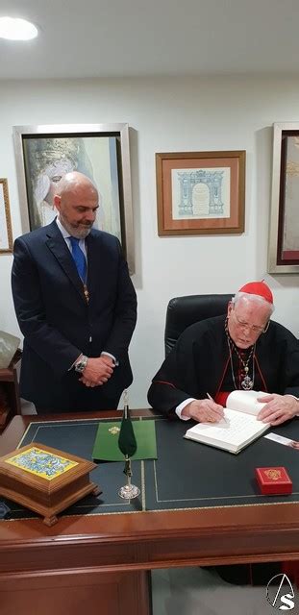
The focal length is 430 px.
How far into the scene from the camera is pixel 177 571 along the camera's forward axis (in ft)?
5.65

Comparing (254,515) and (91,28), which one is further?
(91,28)

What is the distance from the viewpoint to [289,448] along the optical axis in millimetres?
1301

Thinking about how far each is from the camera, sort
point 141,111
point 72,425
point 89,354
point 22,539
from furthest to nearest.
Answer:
point 141,111 → point 89,354 → point 72,425 → point 22,539

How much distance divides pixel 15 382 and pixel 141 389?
31.5 inches

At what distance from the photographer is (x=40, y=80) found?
7.57 ft

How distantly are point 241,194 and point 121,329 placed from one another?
1157mm

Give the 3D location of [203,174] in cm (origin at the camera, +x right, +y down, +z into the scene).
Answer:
(31, -76, 243)

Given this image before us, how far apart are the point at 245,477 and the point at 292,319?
1.65 metres

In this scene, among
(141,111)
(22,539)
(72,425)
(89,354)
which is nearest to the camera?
(22,539)

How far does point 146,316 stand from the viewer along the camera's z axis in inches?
103

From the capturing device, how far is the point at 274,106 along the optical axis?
2391 mm

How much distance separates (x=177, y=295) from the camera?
2.59 meters

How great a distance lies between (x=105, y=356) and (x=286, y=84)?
72.0 inches

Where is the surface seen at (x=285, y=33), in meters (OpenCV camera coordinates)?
(0.58, -1.18, 1.83)

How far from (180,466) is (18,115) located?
2053 millimetres

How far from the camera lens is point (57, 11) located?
1.58m

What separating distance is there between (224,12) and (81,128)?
95 centimetres

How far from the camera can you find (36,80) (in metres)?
2.31

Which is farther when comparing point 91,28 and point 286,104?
point 286,104

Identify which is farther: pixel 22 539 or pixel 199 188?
pixel 199 188

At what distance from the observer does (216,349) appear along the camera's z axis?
1.76 m

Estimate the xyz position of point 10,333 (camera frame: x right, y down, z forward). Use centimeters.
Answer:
(-84, 16, 258)
